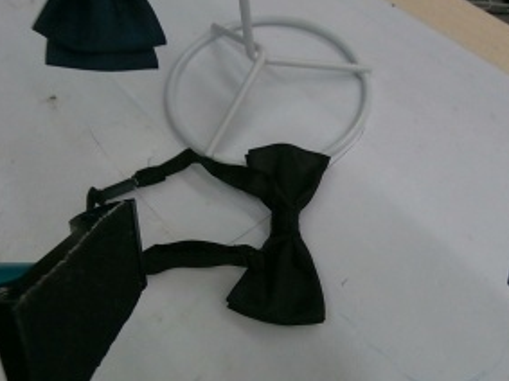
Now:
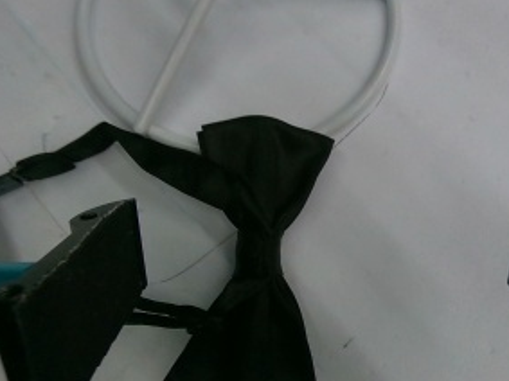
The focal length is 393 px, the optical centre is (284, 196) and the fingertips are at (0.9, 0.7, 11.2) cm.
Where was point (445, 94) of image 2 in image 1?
[402, 132]
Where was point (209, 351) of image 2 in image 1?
[255, 277]
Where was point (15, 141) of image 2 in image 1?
[128, 165]
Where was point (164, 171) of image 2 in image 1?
[225, 176]
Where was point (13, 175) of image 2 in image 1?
[133, 179]
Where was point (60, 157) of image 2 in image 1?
[160, 170]
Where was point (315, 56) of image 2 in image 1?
[317, 112]
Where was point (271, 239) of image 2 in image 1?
[293, 211]
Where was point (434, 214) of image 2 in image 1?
[399, 204]
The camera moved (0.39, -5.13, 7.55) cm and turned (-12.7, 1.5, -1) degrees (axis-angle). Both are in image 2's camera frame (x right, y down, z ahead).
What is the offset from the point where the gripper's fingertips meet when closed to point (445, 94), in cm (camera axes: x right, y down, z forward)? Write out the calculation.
In image 1: (402, 132)
Lens distortion: small
With the camera's turn undone = (402, 132) rotated by (12.7, -1.5, 1) degrees = (400, 41)
Disparity in y = 41 - 94 = -53 px
Pixels from centre = 41 - 196 = -155 px
Depth = (focal length * move down - pixels from centre * move ahead) / disparity = (393 * (-5.13) - (-155) * 7.55) / (-53) = (-2016.09 - (-1170.25)) / (-53) = -845.84 / (-53) = 16.0 cm
Right of the camera = (x - centre x) * depth / focal length = (445 - 284) * 16.0 / 393 = 6.6 cm
Down from the camera = (y - centre y) * depth / focal length = (94 - 196) * 16.0 / 393 = -4.2 cm
Offset = (right, down, depth) - fingertips = (6.6, -4.2, 16.0) - (0.9, 0.7, 11.2) = (5.7, -4.9, 4.8) cm
If I closed now, would that point be between the fingertips? no
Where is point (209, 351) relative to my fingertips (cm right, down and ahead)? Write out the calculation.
In image 1: (255, 277)
Lens distortion: small
With the camera's turn undone = (255, 277) rotated by (12.7, -1.5, 1) degrees = (245, 188)
Disparity in y = 188 - 351 = -163 px
Pixels from centre = 188 - 196 = -8 px
Depth = (focal length * move down - pixels from centre * move ahead) / disparity = (393 * (-5.13) - (-8) * 7.55) / (-163) = (-2016.09 - (-60.4)) / (-163) = -1955.69 / (-163) = 12.0 cm
Right of the camera = (x - centre x) * depth / focal length = (209 - 284) * 12.0 / 393 = -2.3 cm
Down from the camera = (y - centre y) * depth / focal length = (351 - 196) * 12.0 / 393 = 4.7 cm
Offset = (right, down, depth) - fingertips = (-2.3, 4.7, 12.0) - (0.9, 0.7, 11.2) = (-3.2, 4.0, 0.8) cm
If I closed now, would that point be between the fingertips? no
